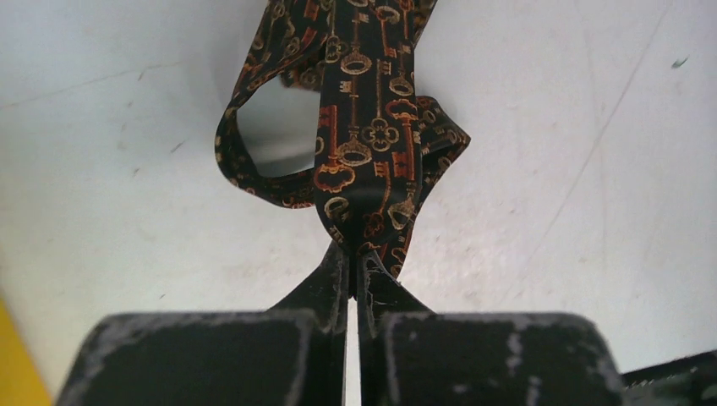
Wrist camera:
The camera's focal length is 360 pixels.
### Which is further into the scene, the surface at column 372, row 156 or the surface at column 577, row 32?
the surface at column 577, row 32

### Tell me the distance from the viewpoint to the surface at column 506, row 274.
28.3 centimetres

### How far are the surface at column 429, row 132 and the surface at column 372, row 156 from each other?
11.3 centimetres

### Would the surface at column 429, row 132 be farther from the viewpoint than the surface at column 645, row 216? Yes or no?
no

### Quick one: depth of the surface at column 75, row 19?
21.5 centimetres

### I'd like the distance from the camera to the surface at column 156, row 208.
24.2 centimetres

